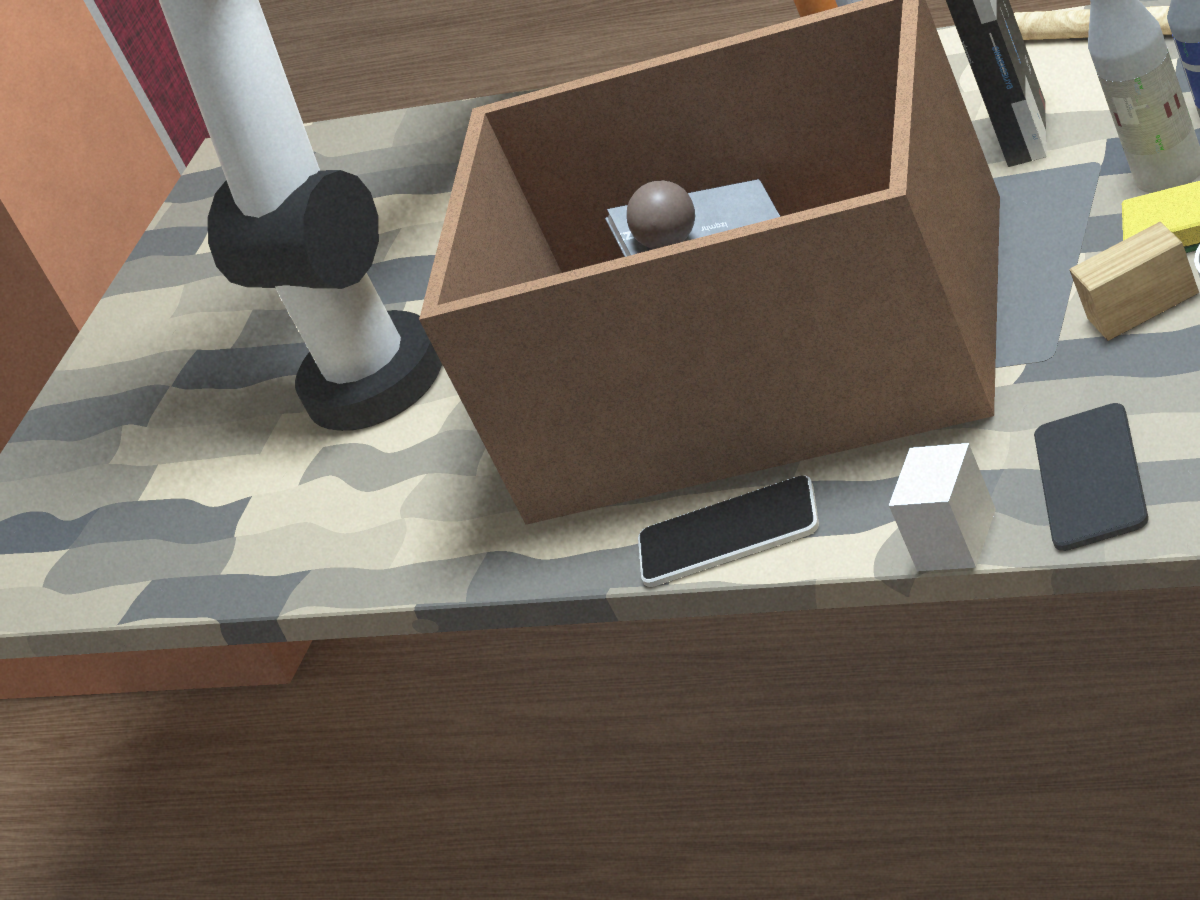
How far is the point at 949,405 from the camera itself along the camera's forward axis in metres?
2.54

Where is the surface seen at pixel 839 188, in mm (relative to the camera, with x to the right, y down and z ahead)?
(204, -223, 2768)

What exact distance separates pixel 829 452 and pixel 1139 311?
26.8cm

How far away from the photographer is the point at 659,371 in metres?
2.55

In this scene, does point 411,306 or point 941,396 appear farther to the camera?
point 411,306

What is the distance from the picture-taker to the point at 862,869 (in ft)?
10.26

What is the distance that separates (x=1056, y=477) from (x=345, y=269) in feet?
2.25

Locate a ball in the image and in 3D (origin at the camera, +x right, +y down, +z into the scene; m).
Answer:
(660, 214), at (0.049, -0.191, 2.641)

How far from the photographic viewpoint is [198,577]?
2790 mm

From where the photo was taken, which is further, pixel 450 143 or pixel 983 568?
pixel 450 143

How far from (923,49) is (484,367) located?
0.44 metres

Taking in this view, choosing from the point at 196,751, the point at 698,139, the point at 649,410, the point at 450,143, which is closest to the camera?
the point at 649,410

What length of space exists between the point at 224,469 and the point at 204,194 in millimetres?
505

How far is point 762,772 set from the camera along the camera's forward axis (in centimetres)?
328.9

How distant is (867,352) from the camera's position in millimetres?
2516

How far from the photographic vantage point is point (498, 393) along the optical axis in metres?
2.58

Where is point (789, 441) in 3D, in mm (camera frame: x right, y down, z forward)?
(151, -7, 2580)

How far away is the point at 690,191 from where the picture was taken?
2787 mm
